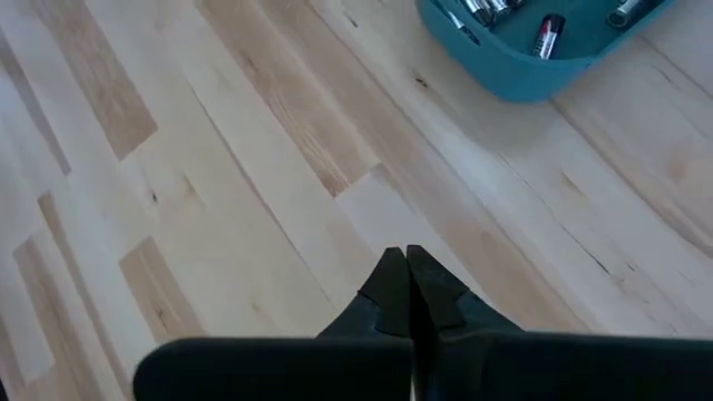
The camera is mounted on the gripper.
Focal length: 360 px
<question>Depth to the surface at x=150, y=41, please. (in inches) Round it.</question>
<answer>Roughly 13 inches.</answer>
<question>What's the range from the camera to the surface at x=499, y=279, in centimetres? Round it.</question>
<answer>Roughly 23 centimetres.</answer>
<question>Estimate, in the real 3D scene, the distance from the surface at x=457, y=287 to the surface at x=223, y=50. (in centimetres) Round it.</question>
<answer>Roughly 31 centimetres.</answer>
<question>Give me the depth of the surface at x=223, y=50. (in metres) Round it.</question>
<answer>Roughly 0.31 metres.</answer>
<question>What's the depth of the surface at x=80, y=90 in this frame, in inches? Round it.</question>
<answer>Roughly 13 inches.</answer>
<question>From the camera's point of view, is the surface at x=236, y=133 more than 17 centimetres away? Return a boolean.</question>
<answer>True</answer>
